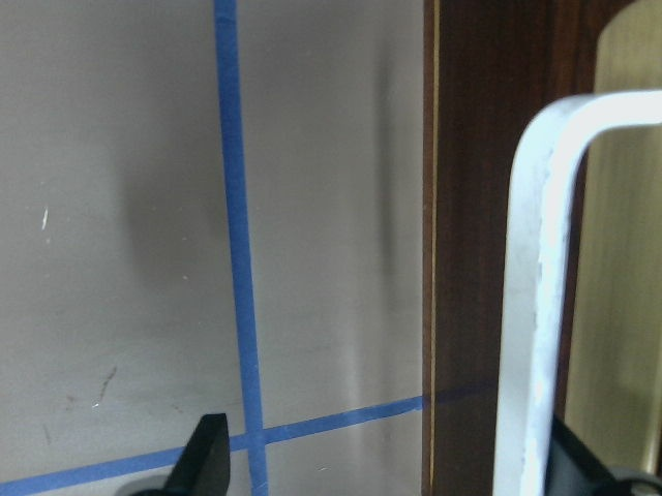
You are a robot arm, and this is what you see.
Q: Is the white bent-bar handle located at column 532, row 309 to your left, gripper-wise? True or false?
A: False.
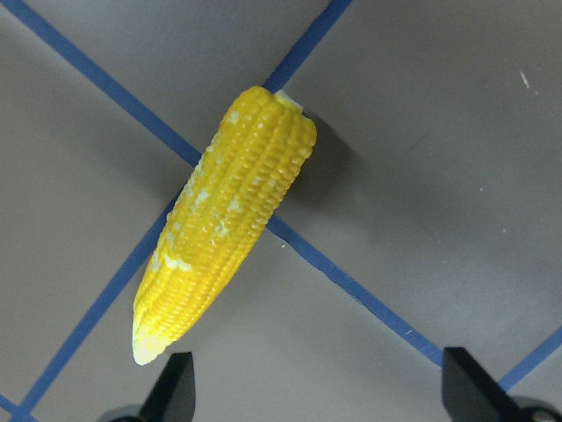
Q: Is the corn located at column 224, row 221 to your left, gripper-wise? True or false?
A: True.
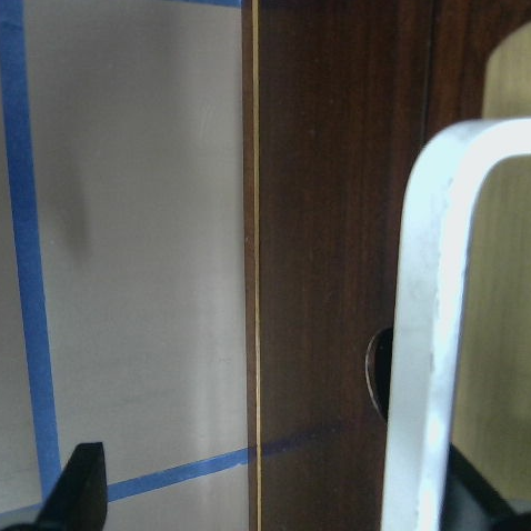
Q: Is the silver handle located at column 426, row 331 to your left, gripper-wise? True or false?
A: False.
